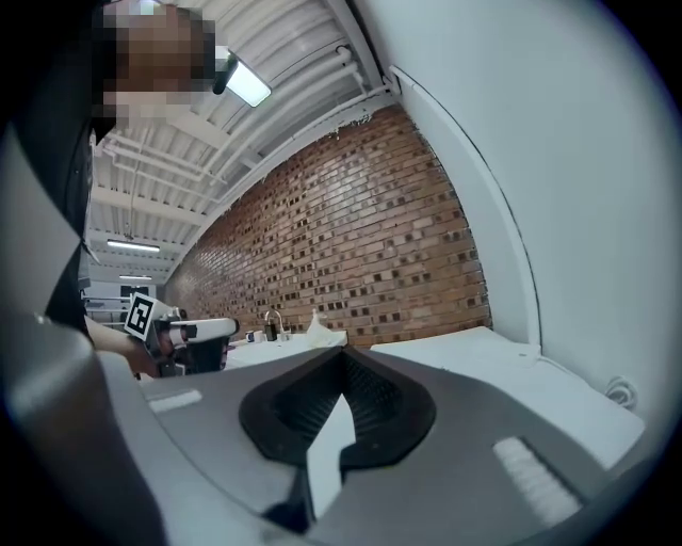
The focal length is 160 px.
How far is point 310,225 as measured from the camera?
1.162 meters

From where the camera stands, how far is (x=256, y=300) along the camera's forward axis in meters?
1.365

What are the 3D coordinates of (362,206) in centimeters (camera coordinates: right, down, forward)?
(10.6, -39.1, 100.1)

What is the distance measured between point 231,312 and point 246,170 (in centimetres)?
178.9

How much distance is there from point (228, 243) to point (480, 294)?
7.818 feet

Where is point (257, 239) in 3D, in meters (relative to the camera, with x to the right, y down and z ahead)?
(-0.860, -0.267, 1.433)

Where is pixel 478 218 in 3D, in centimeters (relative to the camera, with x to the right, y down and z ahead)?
(59.9, -22.1, 59.2)

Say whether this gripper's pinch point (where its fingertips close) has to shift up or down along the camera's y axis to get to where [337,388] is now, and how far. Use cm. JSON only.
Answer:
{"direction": "down", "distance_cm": 3.1}

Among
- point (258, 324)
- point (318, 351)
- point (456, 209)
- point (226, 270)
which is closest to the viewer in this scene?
point (318, 351)

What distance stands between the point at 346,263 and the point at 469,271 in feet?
2.294

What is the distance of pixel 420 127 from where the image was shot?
838mm

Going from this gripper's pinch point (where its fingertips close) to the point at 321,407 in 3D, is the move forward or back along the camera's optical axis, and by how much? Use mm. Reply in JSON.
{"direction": "back", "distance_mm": 29}

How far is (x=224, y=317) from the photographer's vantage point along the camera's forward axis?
1.629m

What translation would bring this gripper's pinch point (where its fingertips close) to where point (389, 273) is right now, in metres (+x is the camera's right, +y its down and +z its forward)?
(0.252, -0.016, 0.789)

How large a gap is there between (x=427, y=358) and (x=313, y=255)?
3.002 ft

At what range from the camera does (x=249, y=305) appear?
1.406 m

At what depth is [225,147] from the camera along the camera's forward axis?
1140 mm

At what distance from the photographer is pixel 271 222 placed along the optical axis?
136.3 cm

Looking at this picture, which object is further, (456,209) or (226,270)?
(226,270)

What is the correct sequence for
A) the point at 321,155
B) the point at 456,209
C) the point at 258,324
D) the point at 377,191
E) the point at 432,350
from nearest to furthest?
the point at 432,350
the point at 456,209
the point at 377,191
the point at 321,155
the point at 258,324

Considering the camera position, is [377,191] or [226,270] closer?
[377,191]

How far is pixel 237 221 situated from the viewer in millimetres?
1650

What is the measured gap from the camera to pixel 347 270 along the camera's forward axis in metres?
1.005

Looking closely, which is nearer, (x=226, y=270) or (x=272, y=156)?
(x=272, y=156)

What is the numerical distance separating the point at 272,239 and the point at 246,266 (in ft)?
1.454

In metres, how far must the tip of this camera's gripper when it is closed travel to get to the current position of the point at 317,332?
0.877

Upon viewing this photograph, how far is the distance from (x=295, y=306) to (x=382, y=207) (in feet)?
3.007
